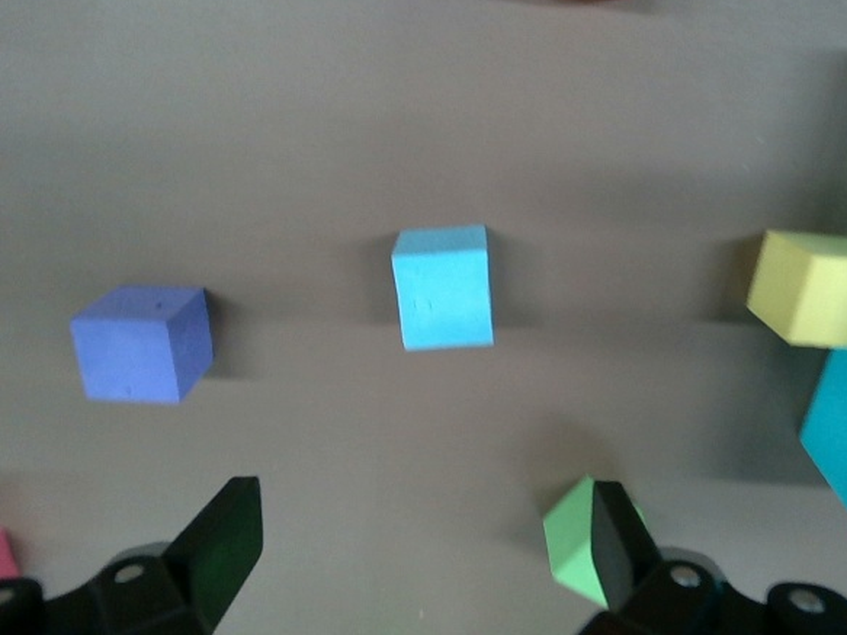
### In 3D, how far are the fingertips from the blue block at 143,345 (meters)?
Approximately 0.276 m.

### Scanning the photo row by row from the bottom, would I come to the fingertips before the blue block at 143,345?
Yes.

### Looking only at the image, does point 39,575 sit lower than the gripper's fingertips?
Yes.

